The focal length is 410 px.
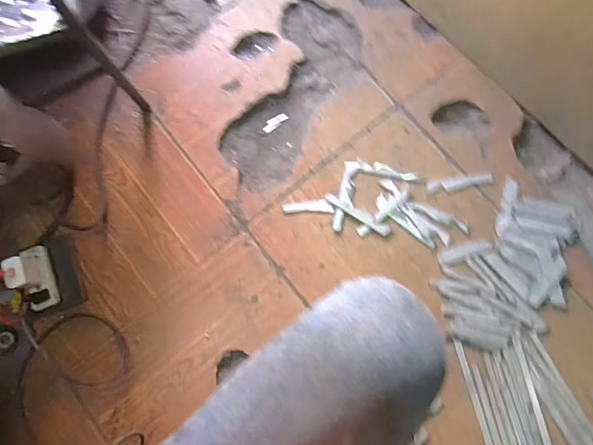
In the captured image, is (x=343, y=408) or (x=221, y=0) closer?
(x=343, y=408)

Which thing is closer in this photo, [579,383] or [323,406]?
[323,406]

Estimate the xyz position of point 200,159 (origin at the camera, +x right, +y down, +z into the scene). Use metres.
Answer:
(-0.182, -0.121, 0.777)

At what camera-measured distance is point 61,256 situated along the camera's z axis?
0.73m

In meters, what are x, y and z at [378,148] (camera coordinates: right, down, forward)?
(0.161, -0.144, 0.783)

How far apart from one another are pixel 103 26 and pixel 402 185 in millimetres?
689

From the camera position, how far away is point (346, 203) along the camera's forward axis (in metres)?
0.76

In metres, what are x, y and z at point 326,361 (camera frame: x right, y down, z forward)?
(0.020, 0.093, 0.275)

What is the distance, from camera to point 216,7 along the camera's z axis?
32.75 inches

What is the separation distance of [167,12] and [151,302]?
58.6 cm

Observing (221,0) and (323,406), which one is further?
(221,0)

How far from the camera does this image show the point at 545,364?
2.297ft

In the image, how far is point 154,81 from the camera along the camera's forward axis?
0.80 metres

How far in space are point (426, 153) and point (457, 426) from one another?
1.590 feet

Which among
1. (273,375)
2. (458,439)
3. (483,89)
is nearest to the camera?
(273,375)

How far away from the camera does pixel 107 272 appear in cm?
74.3

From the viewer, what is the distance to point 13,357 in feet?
2.37

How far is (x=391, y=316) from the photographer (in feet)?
0.91

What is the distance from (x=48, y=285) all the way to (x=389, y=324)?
0.66 metres

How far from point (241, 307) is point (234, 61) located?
0.48 m

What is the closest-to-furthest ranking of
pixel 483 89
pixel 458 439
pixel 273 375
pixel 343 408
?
pixel 343 408, pixel 273 375, pixel 458 439, pixel 483 89

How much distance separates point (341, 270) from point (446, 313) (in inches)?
7.90

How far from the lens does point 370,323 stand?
27.6cm
